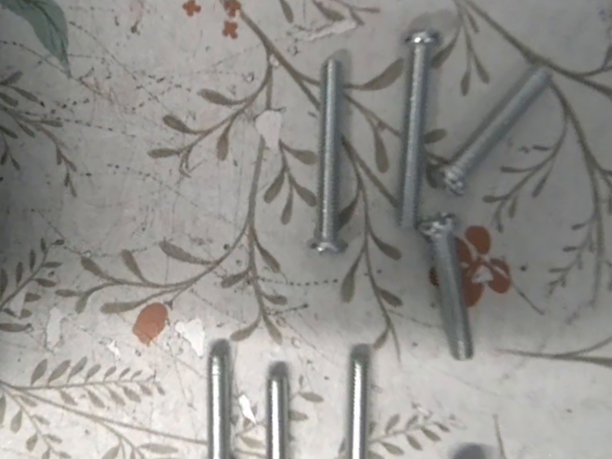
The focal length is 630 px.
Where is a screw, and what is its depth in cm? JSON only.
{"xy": [450, 176], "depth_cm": 14.3}
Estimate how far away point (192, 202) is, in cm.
15.8
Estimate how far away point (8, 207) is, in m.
0.163
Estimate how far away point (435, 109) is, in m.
0.150
